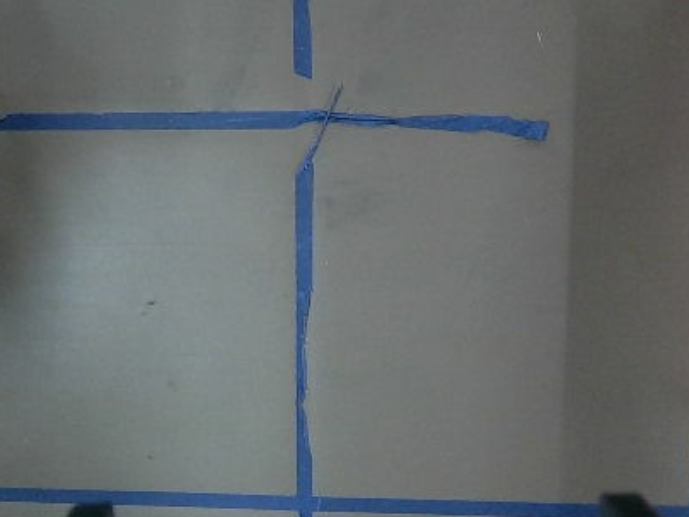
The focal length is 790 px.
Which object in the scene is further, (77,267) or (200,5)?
(77,267)

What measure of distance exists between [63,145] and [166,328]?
0.403 ft

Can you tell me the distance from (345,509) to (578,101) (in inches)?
10.95

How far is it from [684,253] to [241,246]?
0.250 m

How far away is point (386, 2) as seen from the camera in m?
0.426

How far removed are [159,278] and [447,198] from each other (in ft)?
0.571

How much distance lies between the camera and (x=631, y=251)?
1.499ft

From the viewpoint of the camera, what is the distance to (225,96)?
43.9 cm

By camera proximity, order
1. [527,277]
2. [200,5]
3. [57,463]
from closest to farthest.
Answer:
[200,5] → [527,277] → [57,463]

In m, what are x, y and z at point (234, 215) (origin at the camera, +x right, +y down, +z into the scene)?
(-0.064, -0.025, 0.455)

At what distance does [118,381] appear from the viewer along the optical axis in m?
0.479

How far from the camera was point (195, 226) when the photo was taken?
1.497 ft

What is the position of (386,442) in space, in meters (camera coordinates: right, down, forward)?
(0.025, 0.111, 0.486)

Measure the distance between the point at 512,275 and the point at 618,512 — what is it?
324 mm

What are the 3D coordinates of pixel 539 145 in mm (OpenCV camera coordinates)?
(107, -62, 443)

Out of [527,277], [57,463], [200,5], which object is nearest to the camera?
[200,5]

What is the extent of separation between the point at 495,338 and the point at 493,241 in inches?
2.28

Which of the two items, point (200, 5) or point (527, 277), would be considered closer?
point (200, 5)

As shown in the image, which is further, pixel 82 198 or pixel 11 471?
pixel 11 471

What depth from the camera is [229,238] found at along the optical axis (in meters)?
0.458

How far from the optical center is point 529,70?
0.434 metres

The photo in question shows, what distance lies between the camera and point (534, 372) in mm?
474

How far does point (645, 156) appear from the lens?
1.457ft
